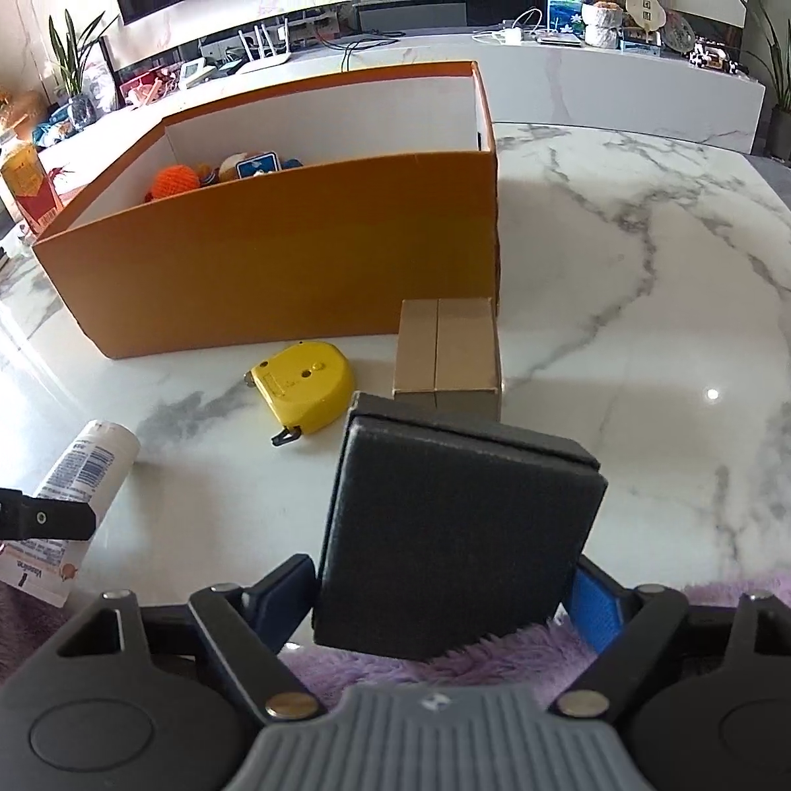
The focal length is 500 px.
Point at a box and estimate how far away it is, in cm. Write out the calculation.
Location: (446, 341)
Endpoints: (396, 358), (499, 358)
Apparent span = 499 - 396 = 103 px
True span ≈ 4.5 cm
Distance from the camera = focal length × true span / apparent span = 500 × 4.5 / 103 = 21.8 cm
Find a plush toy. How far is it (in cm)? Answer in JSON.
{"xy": [174, 180], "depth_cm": 32.8}
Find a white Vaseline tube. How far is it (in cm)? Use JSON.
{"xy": [90, 472], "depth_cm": 21.6}
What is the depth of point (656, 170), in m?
0.434
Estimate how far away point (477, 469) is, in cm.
11.4
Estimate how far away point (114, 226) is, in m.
0.227
